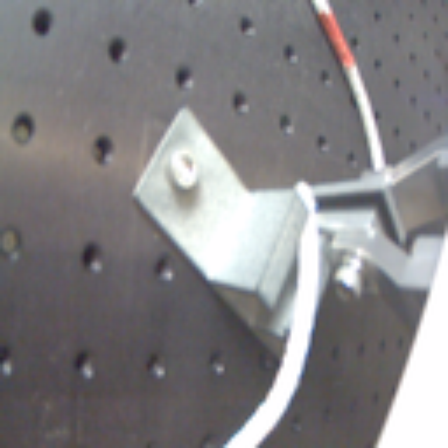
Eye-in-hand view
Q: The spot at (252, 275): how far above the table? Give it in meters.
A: approx. 0.024m
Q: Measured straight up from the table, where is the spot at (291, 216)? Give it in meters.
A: approx. 0.027m
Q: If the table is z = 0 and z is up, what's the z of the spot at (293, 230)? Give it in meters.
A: approx. 0.027m
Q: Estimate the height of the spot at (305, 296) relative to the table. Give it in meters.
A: approx. 0.031m
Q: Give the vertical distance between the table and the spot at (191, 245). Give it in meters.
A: approx. 0.000m
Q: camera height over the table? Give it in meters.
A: approx. 0.105m
